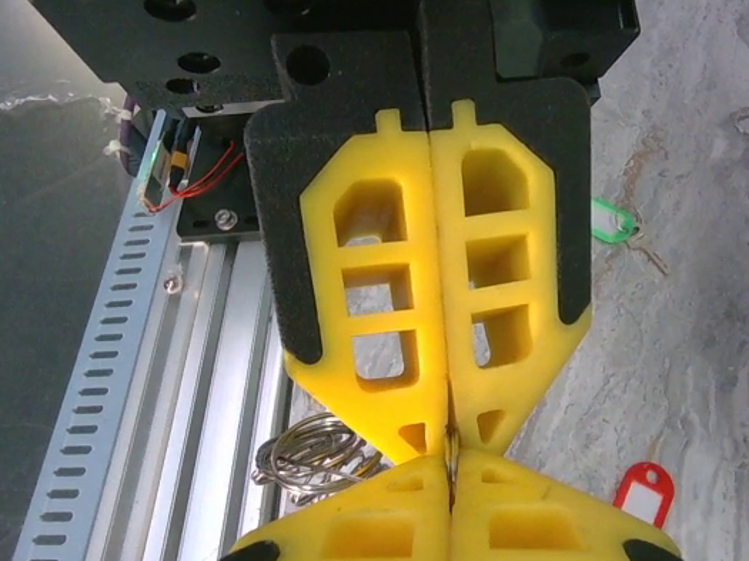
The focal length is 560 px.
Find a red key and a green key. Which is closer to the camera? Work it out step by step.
Red key: at (641, 490), depth: about 25.4 cm
Green key: at (611, 220), depth: about 31.7 cm
Compare the depths: 25.4 < 31.7
Closer to the camera: red key
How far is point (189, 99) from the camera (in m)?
0.102
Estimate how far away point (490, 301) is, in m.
0.091
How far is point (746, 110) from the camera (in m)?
0.345
